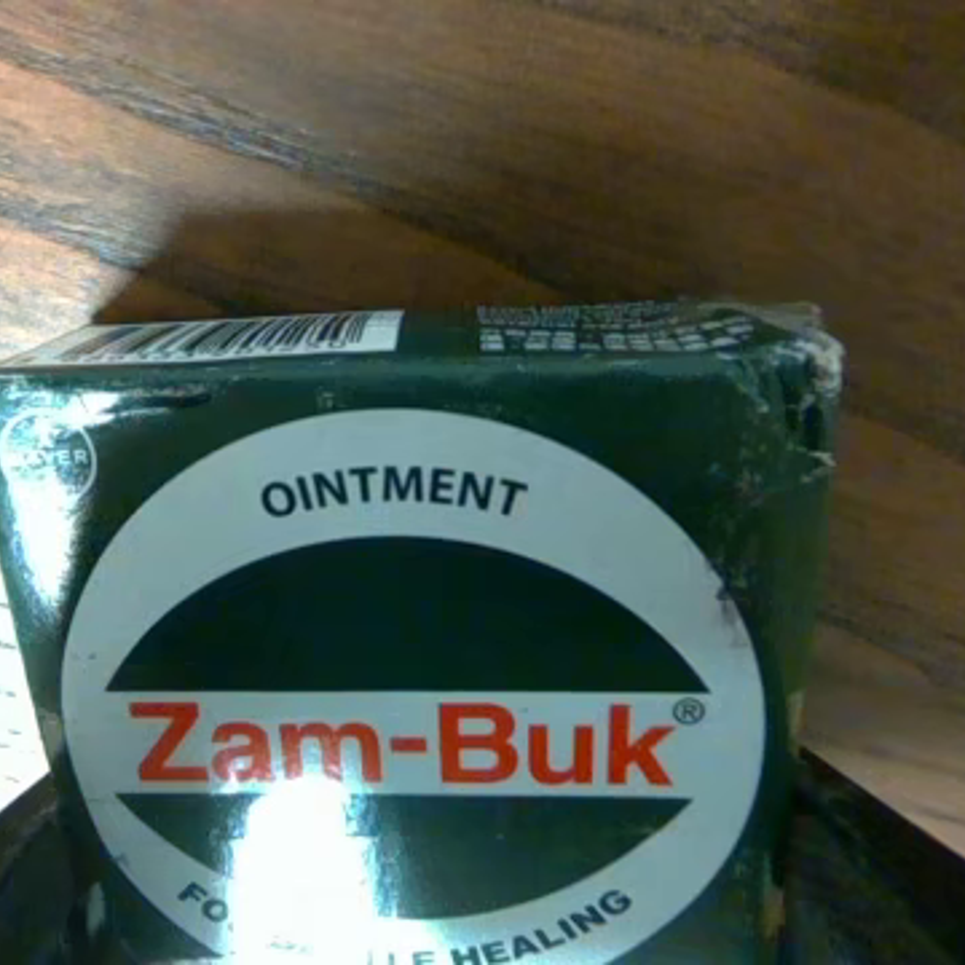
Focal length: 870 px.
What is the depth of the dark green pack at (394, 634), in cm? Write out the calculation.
Real size ≈ 6.1 cm
Edge pixels: (19, 638), (807, 630)
Apparent size = √((807 - 19)² + (638 - 630)²) = 788 px
Depth = focal length · real size / apparent size = 870 · 6.1 / 788 = 6.7 cm
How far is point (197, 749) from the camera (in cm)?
7.1
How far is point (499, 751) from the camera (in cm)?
6.9
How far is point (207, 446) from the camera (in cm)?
6.3
